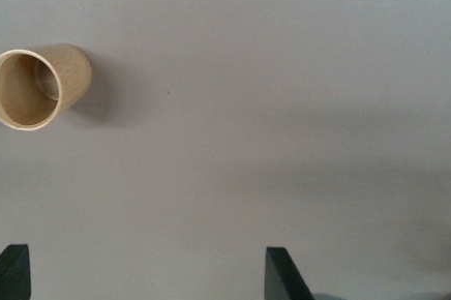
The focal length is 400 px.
Input: what's the in-plane offset to the tan-brown cup from the tool tip's line
Output: left: 15.6cm, up: 5.5cm
Input: Along the approach direction, how far is the tan-brown cup past the fingertips?
Output: 32.6cm
